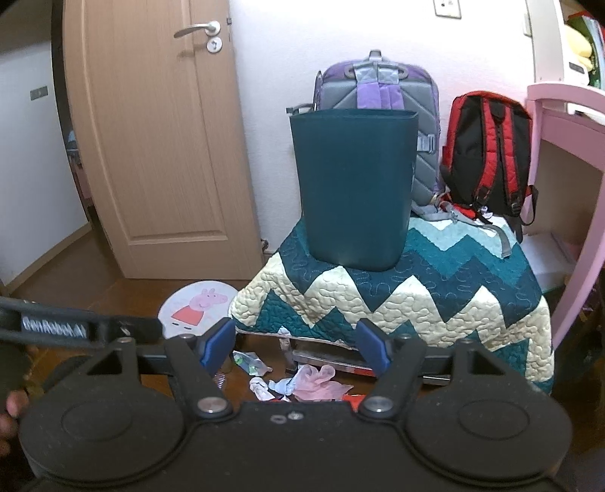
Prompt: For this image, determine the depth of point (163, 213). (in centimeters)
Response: 104.6 centimeters

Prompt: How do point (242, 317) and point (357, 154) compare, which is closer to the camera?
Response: Point (357, 154)

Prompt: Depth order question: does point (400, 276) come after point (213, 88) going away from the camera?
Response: No

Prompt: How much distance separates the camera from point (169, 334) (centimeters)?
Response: 72.3 centimeters

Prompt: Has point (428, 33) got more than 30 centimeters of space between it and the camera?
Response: Yes

